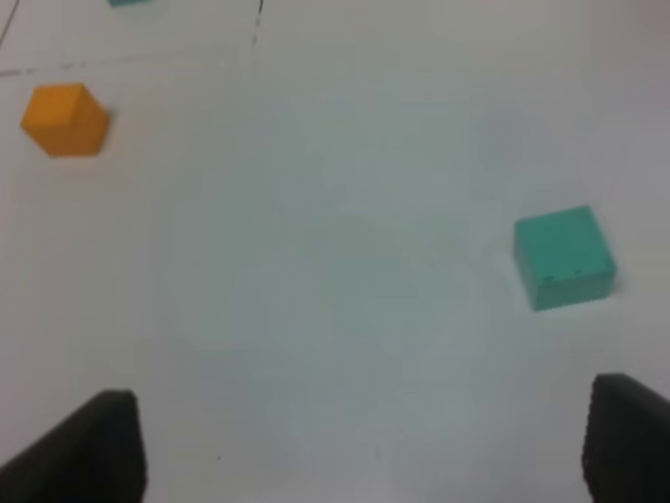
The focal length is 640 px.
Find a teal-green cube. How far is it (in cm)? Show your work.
Position in the image: (566, 264)
Endpoints: (554, 213), (574, 303)
Size in the image = sqrt((574 - 554)^2 + (303 - 213)^2) = 92 px
Actual size ≈ 5.0 cm
Distance from the camera = focal length * actual size / size in the image = 640 * 5.0 / 92 = 34.8 cm
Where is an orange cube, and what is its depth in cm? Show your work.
Position in the image: (66, 121)
Endpoints: (63, 85), (66, 155)
Size in the image = sqrt((66 - 63)^2 + (155 - 85)^2) = 70 px
Actual size ≈ 5.1 cm
Distance from the camera = focal length * actual size / size in the image = 640 * 5.1 / 70 = 46.6 cm
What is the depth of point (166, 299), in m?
0.40
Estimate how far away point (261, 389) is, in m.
0.36
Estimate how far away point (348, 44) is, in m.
0.50
